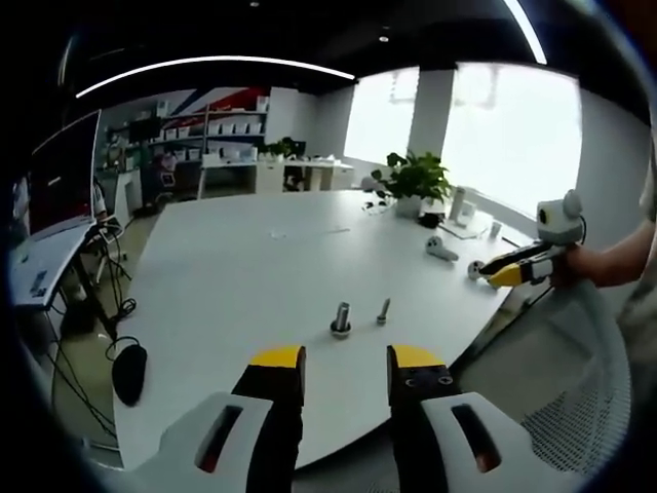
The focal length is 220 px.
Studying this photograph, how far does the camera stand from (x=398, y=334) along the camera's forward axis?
0.384m

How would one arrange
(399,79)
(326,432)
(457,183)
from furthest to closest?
(399,79) > (457,183) > (326,432)

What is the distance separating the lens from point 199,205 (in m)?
0.896

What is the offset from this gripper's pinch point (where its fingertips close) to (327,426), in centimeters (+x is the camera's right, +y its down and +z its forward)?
(-1.7, 17.8, 8.9)

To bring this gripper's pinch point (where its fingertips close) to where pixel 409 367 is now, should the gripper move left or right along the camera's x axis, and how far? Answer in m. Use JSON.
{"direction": "right", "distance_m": 0.029}

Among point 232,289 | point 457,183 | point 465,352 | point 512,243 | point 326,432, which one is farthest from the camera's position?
point 457,183

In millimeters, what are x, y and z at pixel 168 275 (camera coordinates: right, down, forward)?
(-438, 63, 414)

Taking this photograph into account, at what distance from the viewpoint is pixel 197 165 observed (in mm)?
4203

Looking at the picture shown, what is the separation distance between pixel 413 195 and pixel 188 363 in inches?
44.62

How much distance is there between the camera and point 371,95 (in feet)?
11.755

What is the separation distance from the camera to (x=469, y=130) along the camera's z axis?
2.165 metres

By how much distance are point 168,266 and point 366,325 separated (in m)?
0.526

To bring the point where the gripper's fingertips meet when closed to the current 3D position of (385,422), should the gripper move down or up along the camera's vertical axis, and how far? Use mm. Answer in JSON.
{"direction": "down", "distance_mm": 187}

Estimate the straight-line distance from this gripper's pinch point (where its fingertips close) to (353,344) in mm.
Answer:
254

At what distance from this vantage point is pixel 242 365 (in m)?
0.275

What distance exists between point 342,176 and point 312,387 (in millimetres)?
3604

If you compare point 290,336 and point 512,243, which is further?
point 512,243

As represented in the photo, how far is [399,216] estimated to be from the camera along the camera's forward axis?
112.2 centimetres

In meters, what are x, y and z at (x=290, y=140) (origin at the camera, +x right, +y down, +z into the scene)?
(-1.127, -2.330, 4.084)

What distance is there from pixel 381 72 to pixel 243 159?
316.3 cm

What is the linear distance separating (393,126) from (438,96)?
1.134m

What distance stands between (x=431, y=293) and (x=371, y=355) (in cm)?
26.6

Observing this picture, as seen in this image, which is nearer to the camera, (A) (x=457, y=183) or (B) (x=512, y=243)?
(B) (x=512, y=243)

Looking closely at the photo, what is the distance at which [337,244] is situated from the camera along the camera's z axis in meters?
0.700

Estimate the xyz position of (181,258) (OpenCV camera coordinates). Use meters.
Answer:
(-0.457, 0.022, 0.489)

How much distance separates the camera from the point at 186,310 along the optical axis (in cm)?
34.0

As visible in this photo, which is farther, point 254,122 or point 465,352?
point 254,122
